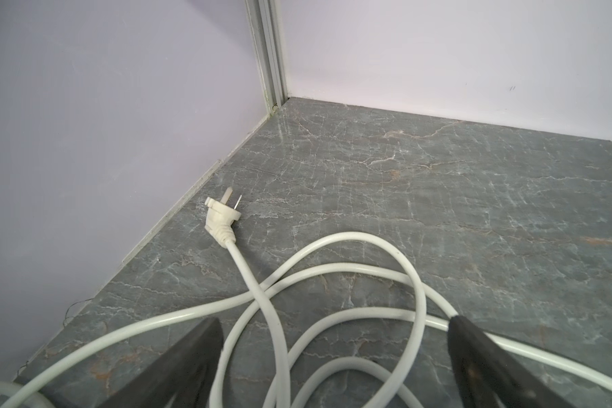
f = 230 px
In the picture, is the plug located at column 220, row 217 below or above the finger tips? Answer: above
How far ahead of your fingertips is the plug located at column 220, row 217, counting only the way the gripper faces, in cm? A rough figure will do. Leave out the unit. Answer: 13
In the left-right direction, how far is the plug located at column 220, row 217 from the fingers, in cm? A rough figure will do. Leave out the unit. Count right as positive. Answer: -10
